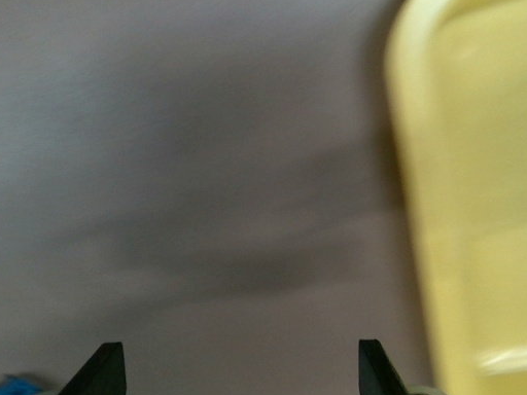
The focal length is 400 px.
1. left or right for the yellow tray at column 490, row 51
right
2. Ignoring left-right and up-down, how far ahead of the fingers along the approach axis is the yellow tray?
24 mm
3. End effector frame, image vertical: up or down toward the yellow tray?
up
